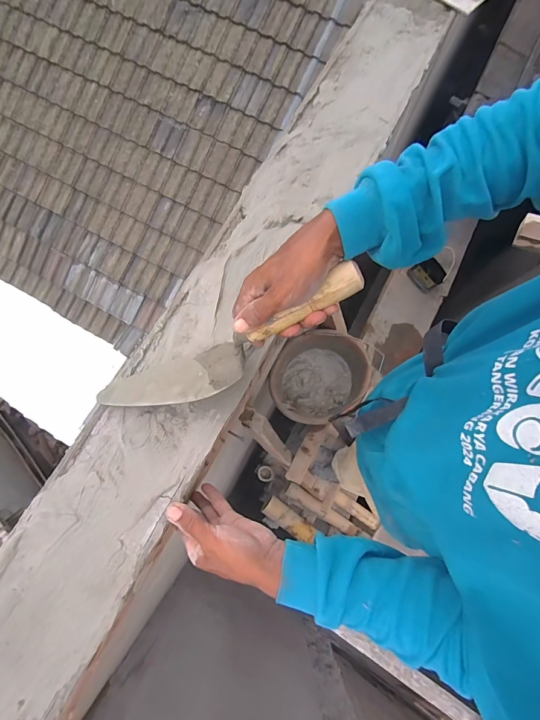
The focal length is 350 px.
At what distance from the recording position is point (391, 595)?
34.2 cm

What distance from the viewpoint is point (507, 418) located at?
0.25 meters

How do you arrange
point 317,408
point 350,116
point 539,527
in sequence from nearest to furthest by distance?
point 539,527
point 350,116
point 317,408

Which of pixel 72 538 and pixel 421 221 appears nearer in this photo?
pixel 421 221

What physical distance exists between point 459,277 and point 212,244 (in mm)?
2083

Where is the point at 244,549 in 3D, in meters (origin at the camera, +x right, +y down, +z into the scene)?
(-0.027, 0.197, 0.362)

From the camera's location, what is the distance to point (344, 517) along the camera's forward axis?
1.74 metres

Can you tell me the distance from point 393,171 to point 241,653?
1.61 m

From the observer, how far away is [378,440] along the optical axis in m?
0.50

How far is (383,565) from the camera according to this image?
36.8 cm

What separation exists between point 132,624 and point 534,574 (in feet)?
4.36

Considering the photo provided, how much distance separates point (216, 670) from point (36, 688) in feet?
3.54

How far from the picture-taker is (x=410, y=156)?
0.29 metres

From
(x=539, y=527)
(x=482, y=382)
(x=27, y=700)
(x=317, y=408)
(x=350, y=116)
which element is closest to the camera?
(x=539, y=527)

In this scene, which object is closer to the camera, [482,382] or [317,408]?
[482,382]

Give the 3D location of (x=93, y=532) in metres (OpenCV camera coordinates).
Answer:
(-0.196, 0.192, 0.387)

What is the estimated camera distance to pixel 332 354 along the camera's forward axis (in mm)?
918

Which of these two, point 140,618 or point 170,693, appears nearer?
point 170,693

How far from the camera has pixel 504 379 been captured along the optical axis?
27.0cm

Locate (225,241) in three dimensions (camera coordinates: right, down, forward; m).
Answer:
(-0.063, -0.165, 0.486)

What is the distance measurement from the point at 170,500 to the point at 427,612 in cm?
28.4

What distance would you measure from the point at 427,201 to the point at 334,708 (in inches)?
69.09

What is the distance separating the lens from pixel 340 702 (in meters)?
1.34
